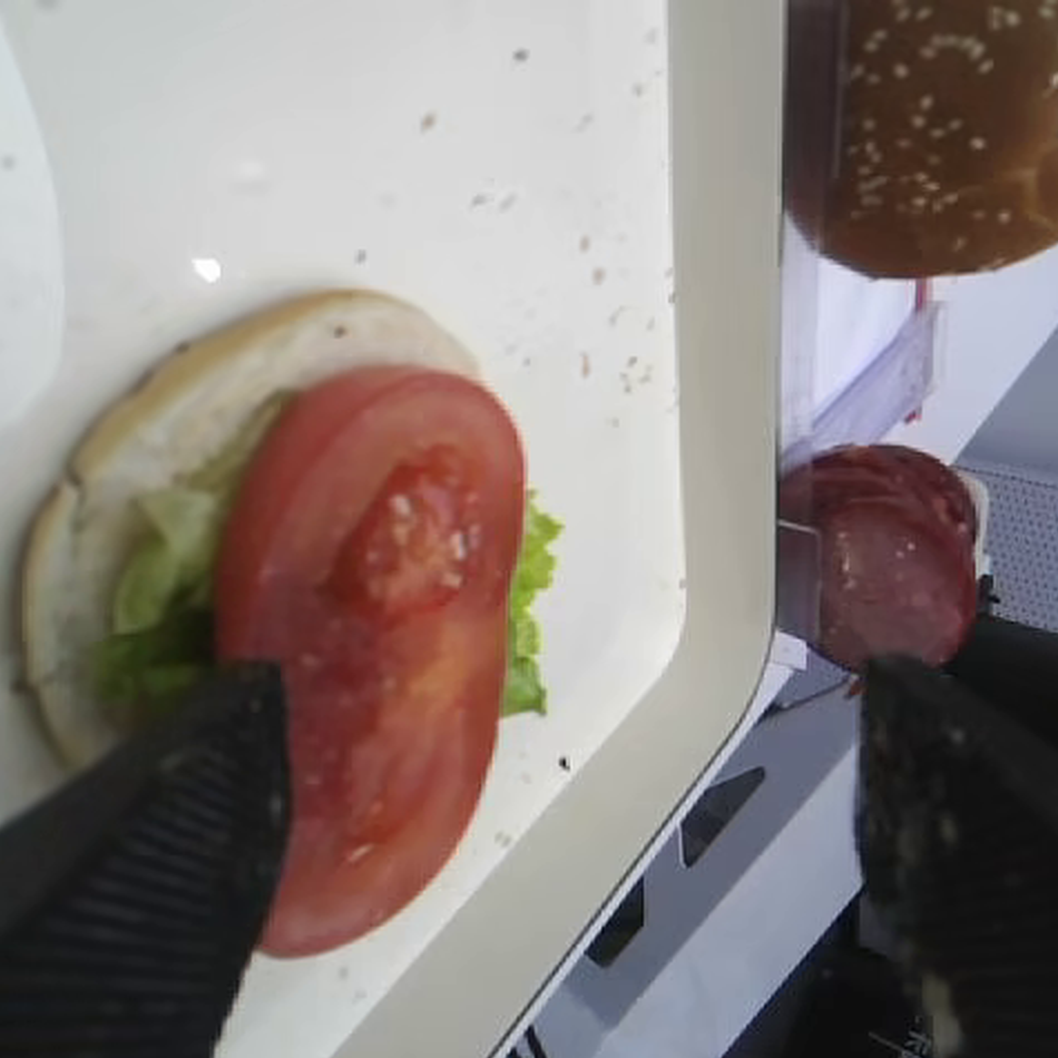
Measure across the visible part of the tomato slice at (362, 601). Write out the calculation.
Actual span ≈ 9.0 cm
Endpoints: (321, 949), (391, 368)
Span in the image = √((391 - 321)² + (949 - 368)²) = 585 px
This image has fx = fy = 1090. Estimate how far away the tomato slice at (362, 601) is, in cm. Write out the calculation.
Depth = focal length · actual span / span in the image = 1090 · 9.0 / 585 = 16.8 cm
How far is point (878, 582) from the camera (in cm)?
30.2
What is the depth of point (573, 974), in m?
0.53
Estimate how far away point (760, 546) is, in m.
0.30
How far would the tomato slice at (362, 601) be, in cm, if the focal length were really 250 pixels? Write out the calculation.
Depth = focal length · actual span / span in the image = 250 · 9.0 / 585 = 3.8 cm
